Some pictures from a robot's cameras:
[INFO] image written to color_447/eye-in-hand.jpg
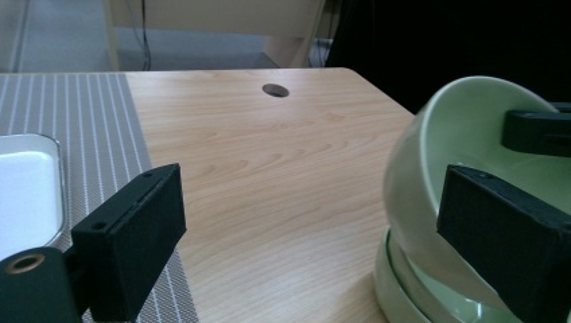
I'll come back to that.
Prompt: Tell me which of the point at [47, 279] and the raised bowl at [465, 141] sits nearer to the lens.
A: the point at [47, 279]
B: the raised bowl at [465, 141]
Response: A: the point at [47, 279]

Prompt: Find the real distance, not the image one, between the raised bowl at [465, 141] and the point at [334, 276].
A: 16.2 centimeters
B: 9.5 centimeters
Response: A: 16.2 centimeters

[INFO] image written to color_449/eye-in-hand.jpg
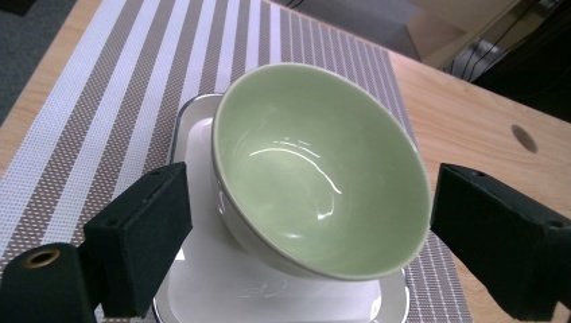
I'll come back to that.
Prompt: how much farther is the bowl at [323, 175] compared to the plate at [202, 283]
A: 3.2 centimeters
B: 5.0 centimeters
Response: B: 5.0 centimeters

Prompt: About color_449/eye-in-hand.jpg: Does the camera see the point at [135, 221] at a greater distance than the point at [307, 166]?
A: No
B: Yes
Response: A: No

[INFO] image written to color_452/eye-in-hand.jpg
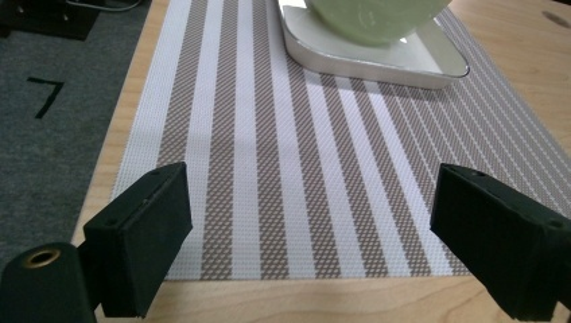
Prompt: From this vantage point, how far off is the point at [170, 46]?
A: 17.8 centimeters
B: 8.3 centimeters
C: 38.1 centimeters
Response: A: 17.8 centimeters

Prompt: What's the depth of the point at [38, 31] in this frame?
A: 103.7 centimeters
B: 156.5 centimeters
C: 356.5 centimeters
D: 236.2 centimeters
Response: A: 103.7 centimeters

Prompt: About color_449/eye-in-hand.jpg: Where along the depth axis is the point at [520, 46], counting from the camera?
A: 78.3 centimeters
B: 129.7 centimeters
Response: B: 129.7 centimeters

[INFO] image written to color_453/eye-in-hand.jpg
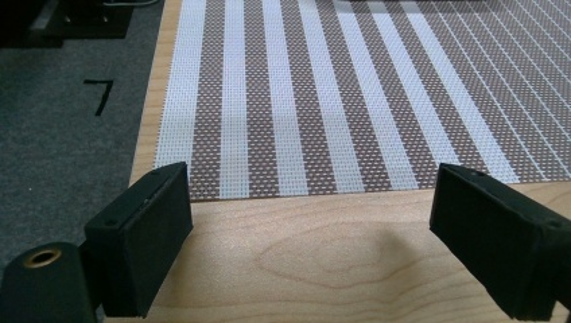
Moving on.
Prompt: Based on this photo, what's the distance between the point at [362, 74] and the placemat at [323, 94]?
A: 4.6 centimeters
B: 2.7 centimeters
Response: B: 2.7 centimeters

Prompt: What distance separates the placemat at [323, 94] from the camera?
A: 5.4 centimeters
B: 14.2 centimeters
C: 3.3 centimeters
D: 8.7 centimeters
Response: B: 14.2 centimeters

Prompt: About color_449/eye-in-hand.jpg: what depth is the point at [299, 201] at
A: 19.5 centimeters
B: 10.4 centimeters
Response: A: 19.5 centimeters

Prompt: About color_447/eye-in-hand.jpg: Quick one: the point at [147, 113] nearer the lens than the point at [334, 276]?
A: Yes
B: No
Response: B: No

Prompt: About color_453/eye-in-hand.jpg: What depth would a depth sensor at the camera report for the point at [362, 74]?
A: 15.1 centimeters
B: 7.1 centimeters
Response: A: 15.1 centimeters

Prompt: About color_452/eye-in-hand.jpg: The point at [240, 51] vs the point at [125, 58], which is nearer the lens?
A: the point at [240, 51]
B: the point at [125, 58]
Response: A: the point at [240, 51]

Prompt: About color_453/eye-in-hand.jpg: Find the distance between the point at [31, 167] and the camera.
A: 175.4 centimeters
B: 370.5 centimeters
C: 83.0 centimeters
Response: C: 83.0 centimeters

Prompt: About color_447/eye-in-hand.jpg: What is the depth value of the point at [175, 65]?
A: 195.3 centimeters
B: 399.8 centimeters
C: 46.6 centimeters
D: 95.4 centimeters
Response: A: 195.3 centimeters

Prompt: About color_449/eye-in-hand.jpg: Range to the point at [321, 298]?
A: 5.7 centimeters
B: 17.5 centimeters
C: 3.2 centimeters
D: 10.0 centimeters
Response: B: 17.5 centimeters

